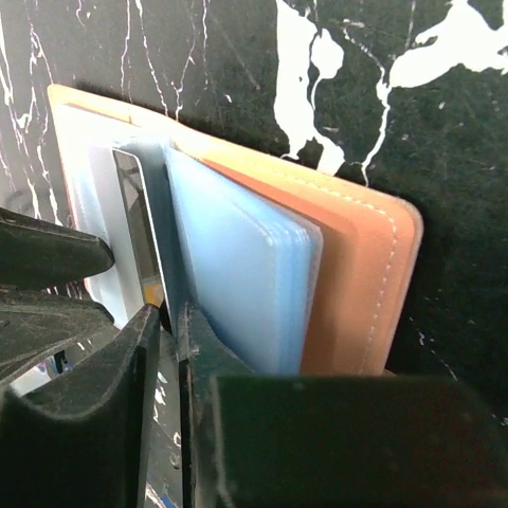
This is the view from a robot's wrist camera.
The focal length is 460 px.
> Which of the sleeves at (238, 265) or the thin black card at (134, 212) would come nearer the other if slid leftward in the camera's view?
the sleeves
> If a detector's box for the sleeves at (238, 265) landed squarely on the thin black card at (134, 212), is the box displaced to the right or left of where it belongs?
left
